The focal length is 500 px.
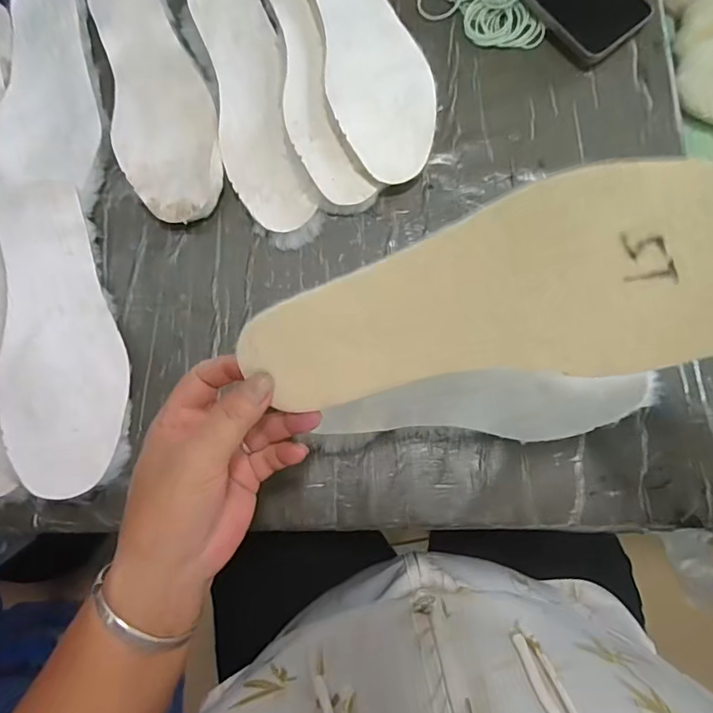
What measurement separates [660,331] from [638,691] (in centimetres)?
15.5

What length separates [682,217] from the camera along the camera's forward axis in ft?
0.644

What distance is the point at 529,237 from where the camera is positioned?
21.9 centimetres

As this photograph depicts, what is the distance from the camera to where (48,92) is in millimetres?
453

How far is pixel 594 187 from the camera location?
20.2 centimetres

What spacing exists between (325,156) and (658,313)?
11.79 inches

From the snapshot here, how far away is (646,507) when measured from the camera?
371mm

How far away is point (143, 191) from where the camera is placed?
428mm

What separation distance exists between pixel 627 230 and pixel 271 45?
39.5 cm

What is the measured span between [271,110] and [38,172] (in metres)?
0.208

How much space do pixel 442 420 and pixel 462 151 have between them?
0.783 feet

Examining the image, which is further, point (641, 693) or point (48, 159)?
point (48, 159)

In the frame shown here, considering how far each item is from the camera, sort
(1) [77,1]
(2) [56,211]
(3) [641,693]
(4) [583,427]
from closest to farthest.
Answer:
(3) [641,693], (4) [583,427], (2) [56,211], (1) [77,1]

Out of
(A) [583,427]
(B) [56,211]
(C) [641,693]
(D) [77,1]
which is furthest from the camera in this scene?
(D) [77,1]

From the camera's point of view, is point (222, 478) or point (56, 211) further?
point (56, 211)

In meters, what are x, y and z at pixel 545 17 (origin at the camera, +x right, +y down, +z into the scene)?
(0.170, -0.304, 0.443)

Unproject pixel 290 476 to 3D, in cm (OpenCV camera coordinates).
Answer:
(-5.2, 9.4, 39.3)

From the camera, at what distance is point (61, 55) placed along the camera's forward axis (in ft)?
1.526

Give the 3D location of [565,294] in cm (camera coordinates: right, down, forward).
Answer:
(9.4, -2.8, 22.4)

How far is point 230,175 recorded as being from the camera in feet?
1.426

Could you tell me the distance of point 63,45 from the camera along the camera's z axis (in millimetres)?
468

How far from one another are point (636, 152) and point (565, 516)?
0.313m

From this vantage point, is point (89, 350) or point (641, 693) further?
point (89, 350)
